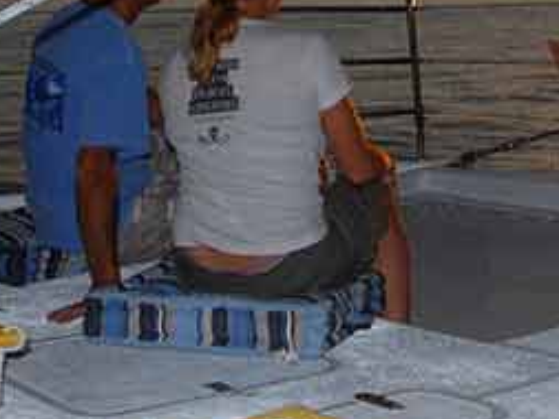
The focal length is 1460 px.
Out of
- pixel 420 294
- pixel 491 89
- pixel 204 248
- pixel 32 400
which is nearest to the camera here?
pixel 32 400

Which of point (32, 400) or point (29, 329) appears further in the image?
point (29, 329)

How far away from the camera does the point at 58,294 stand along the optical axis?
2342 millimetres

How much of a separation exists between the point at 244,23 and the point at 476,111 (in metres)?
4.52

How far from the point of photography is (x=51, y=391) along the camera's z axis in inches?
70.1

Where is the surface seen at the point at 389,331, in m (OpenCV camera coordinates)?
(0.15, 0.16, 1.98)

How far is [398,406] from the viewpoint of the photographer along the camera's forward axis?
1.65m

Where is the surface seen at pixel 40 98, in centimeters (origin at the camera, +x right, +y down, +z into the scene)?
(-38, -18, 242)

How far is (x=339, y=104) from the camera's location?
202cm

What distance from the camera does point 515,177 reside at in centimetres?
374

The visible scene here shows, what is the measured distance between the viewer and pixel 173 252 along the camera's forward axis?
2.14 m

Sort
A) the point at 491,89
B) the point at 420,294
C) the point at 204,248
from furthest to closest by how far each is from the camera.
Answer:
the point at 491,89 > the point at 420,294 > the point at 204,248

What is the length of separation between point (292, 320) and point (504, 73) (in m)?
2.65

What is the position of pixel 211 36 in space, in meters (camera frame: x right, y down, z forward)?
(-0.09, -0.24, 2.00)

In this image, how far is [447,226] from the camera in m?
3.61

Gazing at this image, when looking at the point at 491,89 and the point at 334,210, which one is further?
the point at 491,89

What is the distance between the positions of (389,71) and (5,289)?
250 centimetres

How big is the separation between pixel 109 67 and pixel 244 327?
0.61m

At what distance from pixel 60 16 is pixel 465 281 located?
3.52 feet

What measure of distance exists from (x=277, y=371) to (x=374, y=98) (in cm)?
660

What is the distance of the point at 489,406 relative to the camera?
163 centimetres

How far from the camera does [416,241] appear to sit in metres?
3.48

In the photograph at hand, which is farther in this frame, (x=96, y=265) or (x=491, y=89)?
(x=491, y=89)
